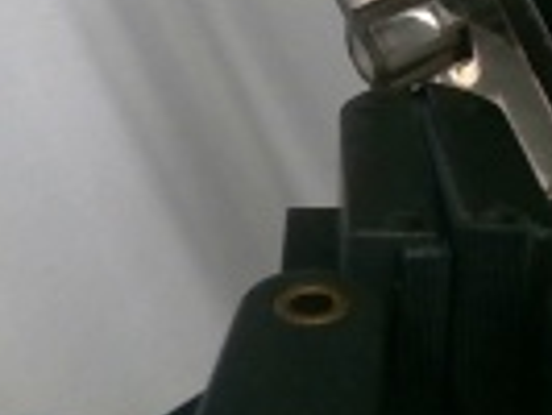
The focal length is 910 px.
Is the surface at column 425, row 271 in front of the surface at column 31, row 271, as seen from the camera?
yes
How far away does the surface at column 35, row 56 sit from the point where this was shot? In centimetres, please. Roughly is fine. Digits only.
14
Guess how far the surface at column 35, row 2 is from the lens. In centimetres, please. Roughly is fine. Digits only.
14
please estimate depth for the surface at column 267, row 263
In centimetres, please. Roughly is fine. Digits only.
14
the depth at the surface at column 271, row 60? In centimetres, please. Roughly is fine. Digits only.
15
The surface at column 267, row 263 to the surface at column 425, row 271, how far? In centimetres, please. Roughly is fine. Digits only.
7
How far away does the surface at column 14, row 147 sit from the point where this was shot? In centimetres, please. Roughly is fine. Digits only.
14
